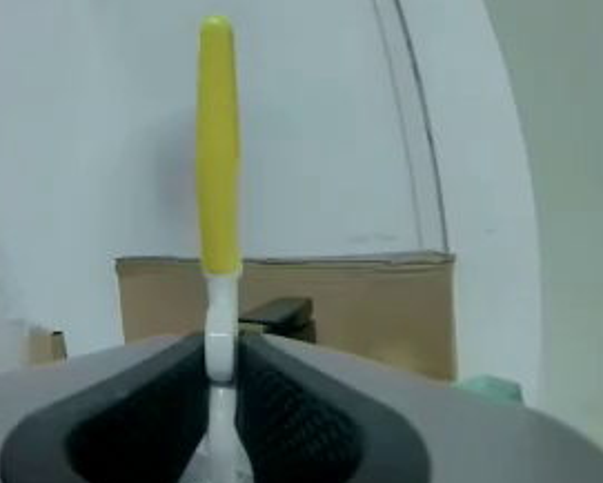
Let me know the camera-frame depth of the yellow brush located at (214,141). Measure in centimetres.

9.8 centimetres

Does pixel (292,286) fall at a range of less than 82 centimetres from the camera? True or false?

true

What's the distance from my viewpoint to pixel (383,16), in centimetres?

37.8 centimetres

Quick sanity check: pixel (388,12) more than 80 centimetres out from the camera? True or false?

false

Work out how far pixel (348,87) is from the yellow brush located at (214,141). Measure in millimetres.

372 millimetres

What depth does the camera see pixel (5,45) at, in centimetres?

99.9 centimetres

